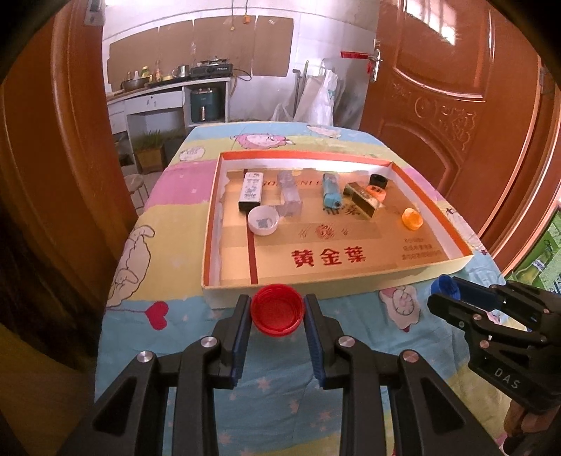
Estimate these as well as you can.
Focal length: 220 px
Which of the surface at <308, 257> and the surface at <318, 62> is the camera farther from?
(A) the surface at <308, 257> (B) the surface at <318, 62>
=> B
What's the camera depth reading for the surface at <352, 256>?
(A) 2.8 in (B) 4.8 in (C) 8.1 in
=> C
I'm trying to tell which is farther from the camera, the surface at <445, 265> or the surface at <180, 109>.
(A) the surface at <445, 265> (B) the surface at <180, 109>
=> B
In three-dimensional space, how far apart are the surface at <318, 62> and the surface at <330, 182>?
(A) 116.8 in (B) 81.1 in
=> B
